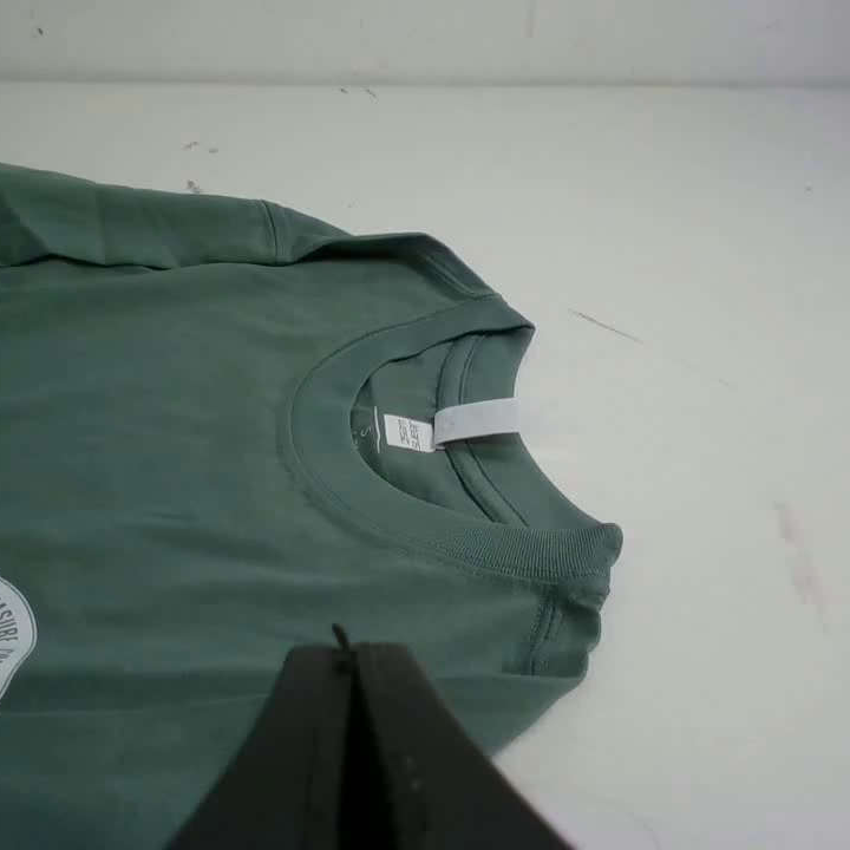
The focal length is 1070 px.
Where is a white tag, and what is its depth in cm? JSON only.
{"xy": [485, 417], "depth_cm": 41.8}
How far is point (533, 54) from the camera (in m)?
0.759
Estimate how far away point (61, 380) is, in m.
0.439
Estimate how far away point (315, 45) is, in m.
0.752
